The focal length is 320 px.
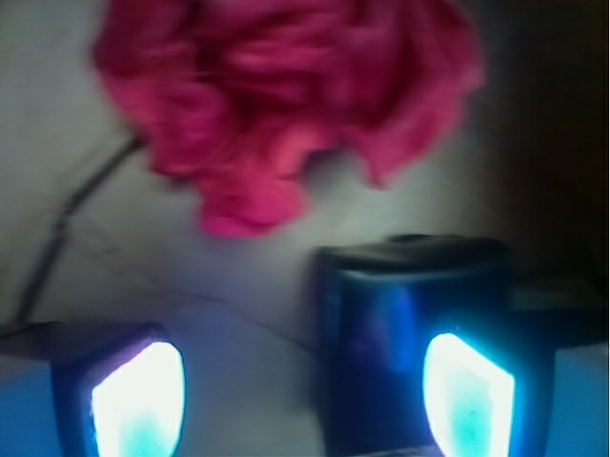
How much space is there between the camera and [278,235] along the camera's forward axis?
83 mm

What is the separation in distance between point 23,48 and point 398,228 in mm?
106

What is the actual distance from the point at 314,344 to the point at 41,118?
8.8 cm

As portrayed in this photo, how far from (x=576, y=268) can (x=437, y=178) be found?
5.6 cm

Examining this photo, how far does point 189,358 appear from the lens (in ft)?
0.262

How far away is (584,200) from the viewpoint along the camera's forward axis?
8.9cm

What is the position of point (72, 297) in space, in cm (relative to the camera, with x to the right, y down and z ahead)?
(-5.2, 1.5, 7.2)

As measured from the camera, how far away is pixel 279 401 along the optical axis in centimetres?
8.6

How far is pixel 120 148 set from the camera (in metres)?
0.072

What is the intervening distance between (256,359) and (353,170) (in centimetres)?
5.7

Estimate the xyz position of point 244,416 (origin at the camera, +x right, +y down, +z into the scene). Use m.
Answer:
(-0.012, 0.050, 0.084)

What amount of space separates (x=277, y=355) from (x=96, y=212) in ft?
0.191

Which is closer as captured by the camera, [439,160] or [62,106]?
[62,106]

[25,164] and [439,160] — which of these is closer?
[25,164]

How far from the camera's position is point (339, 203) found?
86 millimetres

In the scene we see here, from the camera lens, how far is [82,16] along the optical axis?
6.7 centimetres

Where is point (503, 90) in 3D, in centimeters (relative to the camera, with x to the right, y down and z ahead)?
(6.0, -4.0, 8.4)

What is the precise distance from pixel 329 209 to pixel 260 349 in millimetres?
42

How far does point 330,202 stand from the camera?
85 millimetres

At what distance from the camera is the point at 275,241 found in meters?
0.083
